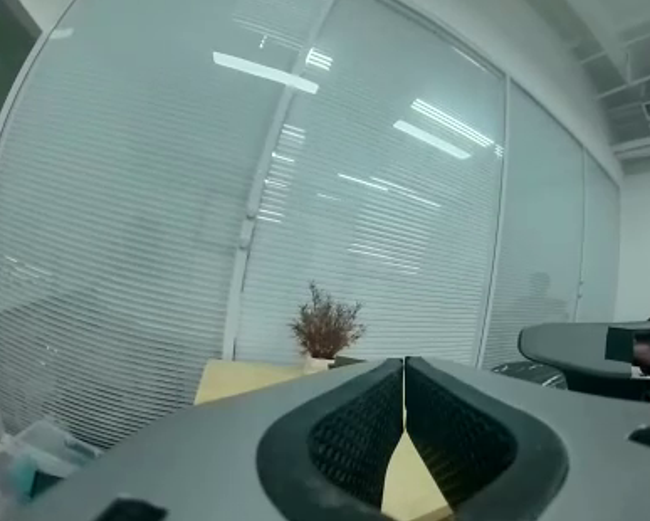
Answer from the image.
How far away does the surface at (634,252) sit from the point where this was shot, in m?
Answer:
1.39 metres from the camera.
Say the depth of the surface at (199,89). [m]
Answer:
It's roughly 0.76 metres from the lens.
Need the closer of the surface at (343,86) and the surface at (472,140) to the camera.
Answer:
The surface at (343,86) is in front.
